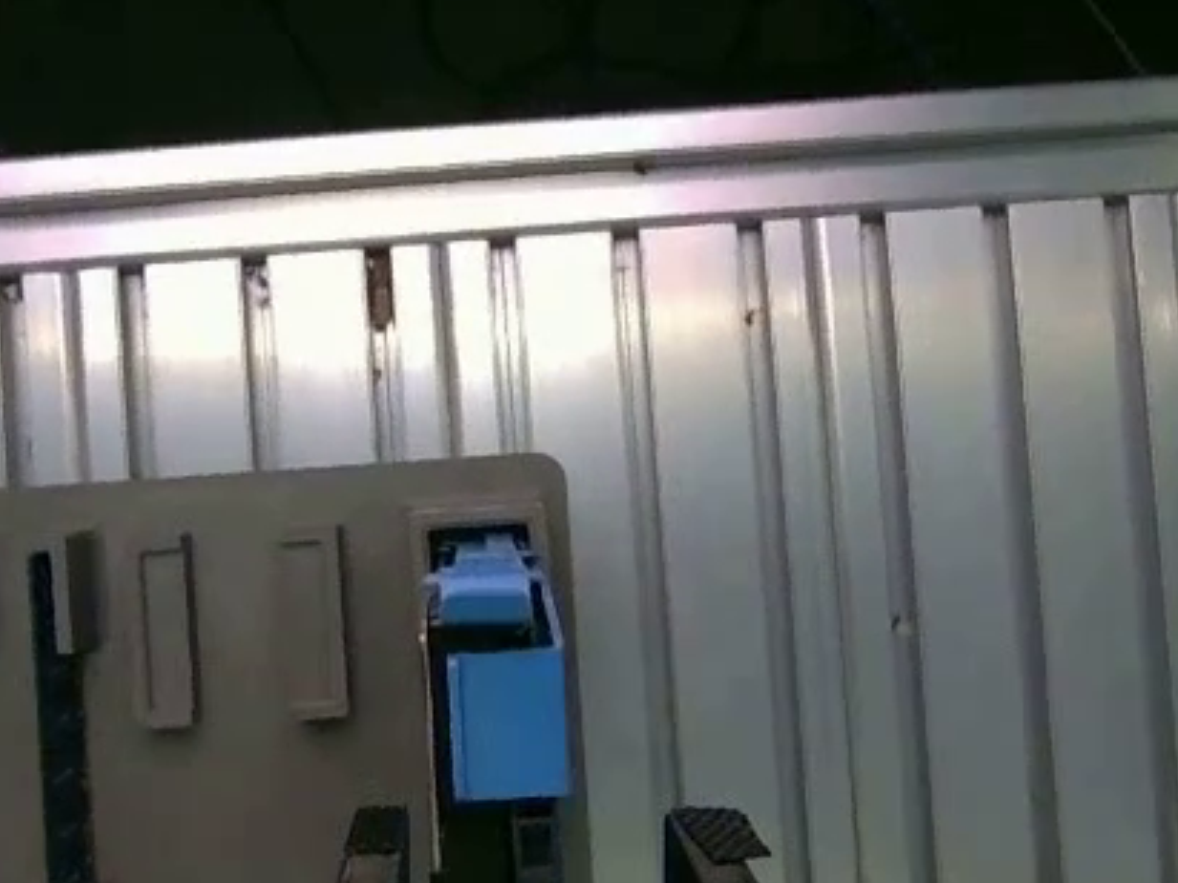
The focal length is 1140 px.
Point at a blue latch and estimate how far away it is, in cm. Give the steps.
Location: (488, 589)
Edge pixels: (446, 674), (562, 659)
Size in pixels = sqrt((562 - 446)**2 + (674 - 659)**2) = 117 px
Actual size ~ 2.1 cm
Distance = focal length * actual size / size in pixels = 1140 * 2.1 / 117 = 20.5 cm
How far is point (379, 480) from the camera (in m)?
0.353
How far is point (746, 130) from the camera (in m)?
0.364
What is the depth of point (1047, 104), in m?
0.363
